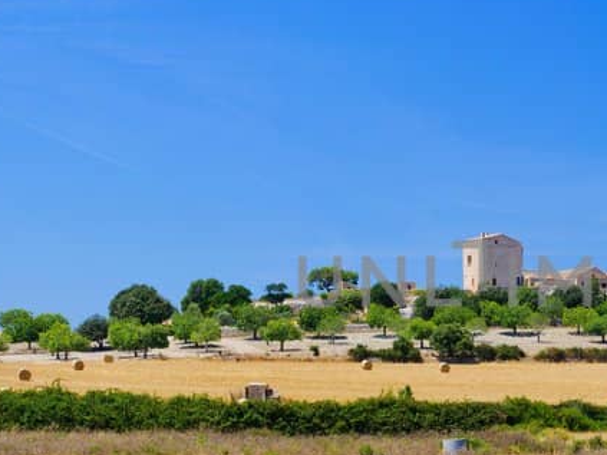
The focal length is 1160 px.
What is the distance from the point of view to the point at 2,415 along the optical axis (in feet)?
162

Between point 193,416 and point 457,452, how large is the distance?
15.8m

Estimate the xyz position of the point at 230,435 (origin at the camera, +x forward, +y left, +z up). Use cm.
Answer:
(4587, 253, -787)

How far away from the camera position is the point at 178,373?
8402 centimetres

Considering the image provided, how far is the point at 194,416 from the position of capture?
48.5 m

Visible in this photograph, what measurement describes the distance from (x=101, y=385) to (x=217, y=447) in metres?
37.0

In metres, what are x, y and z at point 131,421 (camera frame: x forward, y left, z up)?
(48.87, 6.38, -7.66)

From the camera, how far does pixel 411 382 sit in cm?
7722

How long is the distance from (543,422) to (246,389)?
17938 millimetres

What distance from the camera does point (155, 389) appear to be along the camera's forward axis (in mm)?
72463

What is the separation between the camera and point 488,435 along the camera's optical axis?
42055mm

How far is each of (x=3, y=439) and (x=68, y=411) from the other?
744cm

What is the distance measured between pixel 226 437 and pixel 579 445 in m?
14.8

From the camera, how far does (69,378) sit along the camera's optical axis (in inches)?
3276

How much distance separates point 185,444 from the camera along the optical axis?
1641 inches

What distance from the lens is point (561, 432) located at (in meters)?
45.0

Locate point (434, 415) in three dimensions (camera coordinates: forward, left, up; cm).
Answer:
(4775, -531, -770)
